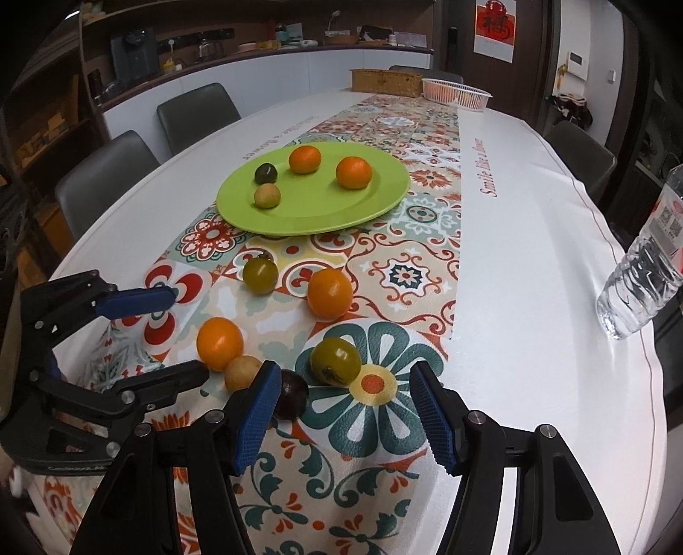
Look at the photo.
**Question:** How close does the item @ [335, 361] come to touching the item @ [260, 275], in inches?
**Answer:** 2.6

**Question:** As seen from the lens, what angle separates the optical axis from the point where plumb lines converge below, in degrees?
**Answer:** 41

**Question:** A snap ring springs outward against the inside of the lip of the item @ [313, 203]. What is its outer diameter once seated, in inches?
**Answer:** 7.7

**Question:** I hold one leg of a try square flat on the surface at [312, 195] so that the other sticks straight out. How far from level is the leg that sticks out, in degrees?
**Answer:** 90

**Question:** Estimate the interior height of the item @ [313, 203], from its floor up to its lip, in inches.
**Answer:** 0.6

